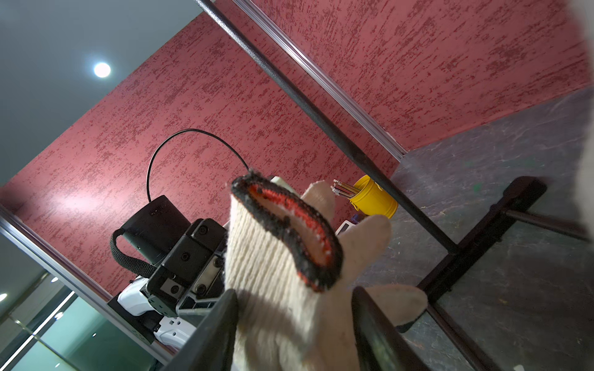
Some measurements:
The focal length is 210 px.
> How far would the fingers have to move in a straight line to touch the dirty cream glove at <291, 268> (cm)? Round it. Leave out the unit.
2
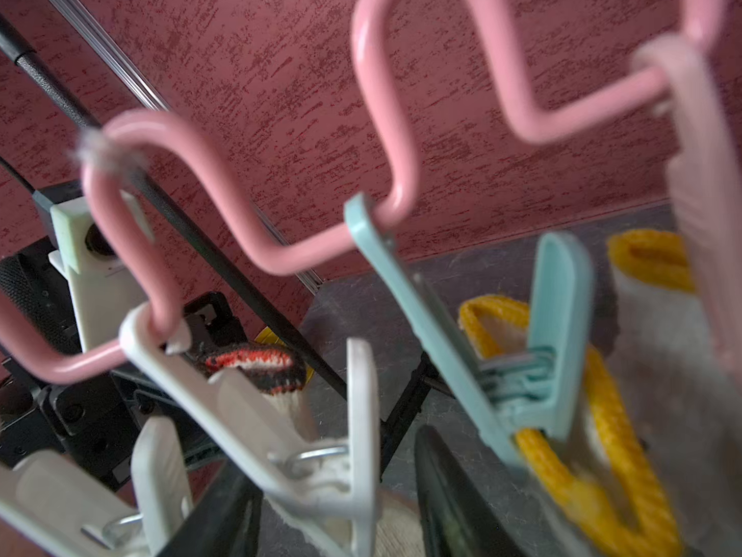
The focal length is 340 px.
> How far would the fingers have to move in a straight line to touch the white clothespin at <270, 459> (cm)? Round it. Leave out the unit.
2
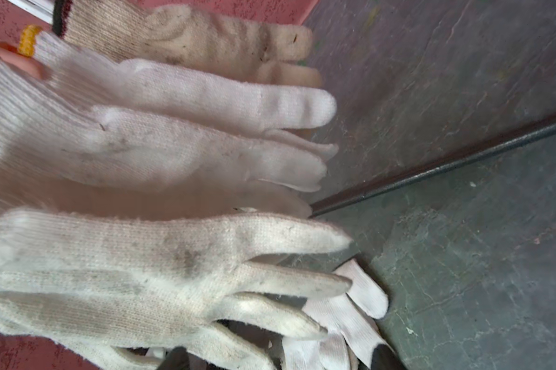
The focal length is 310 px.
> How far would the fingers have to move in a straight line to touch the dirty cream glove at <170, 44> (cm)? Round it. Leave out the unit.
17
